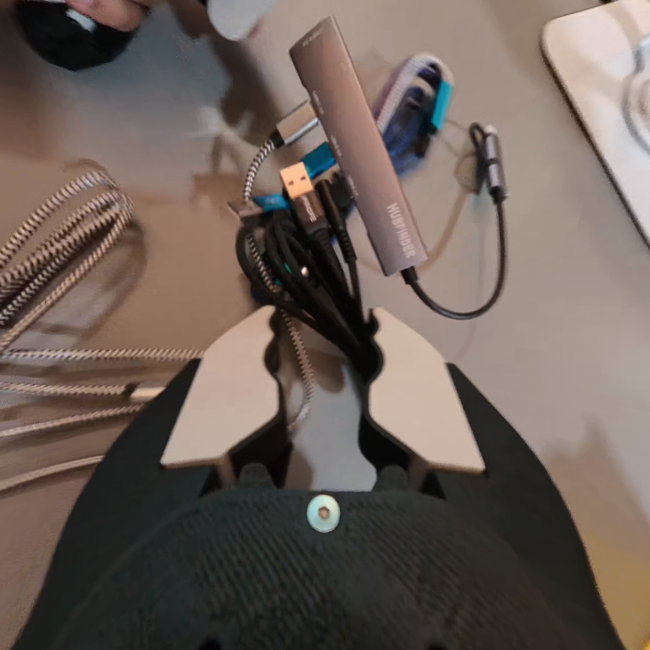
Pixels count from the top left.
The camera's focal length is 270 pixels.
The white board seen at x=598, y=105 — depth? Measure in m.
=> 0.225 m
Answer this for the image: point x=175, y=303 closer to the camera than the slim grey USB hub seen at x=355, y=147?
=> no
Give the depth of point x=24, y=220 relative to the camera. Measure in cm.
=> 13.0 cm
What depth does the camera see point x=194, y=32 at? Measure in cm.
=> 16.2 cm
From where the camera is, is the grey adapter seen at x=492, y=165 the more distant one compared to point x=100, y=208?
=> yes
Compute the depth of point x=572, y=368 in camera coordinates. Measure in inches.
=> 7.5 in
